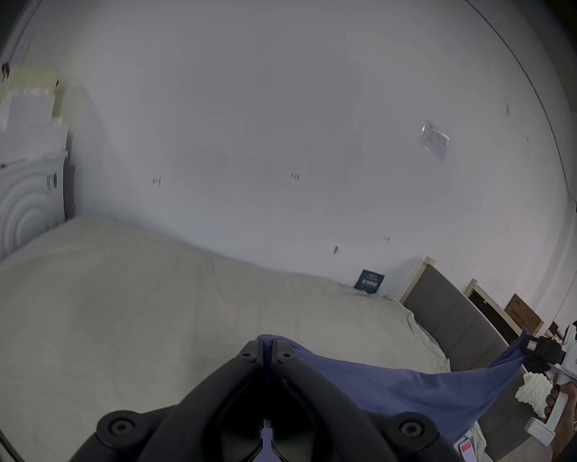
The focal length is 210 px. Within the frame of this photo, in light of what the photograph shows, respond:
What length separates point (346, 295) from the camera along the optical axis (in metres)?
1.049

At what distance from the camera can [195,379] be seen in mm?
383

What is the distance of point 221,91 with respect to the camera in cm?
77.3

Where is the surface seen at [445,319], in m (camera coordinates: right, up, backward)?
(0.822, -0.425, -0.814)

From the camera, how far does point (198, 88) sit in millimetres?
752

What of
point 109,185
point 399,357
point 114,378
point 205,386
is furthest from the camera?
point 109,185

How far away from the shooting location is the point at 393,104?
857mm

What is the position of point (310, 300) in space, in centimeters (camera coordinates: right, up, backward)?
(10.3, -30.9, -89.2)

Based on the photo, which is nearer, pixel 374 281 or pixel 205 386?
pixel 205 386

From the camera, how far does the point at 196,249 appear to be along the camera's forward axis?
3.158 feet

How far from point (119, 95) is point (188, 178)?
0.638m

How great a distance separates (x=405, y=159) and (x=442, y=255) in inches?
29.71

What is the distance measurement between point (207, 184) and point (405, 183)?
102.4 cm

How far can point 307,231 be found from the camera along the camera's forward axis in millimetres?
1055

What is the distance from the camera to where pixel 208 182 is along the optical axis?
91.7 centimetres

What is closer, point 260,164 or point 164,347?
point 164,347

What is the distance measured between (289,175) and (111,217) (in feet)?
3.346

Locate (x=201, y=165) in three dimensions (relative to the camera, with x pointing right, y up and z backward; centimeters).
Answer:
(-39.4, 31.3, -88.5)

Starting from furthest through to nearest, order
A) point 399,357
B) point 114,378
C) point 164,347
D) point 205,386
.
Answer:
point 399,357
point 164,347
point 114,378
point 205,386

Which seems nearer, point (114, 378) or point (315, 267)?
point (114, 378)

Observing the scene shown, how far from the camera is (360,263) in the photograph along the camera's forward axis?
3.801ft

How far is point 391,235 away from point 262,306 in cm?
82.8

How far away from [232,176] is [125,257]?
23.25 inches
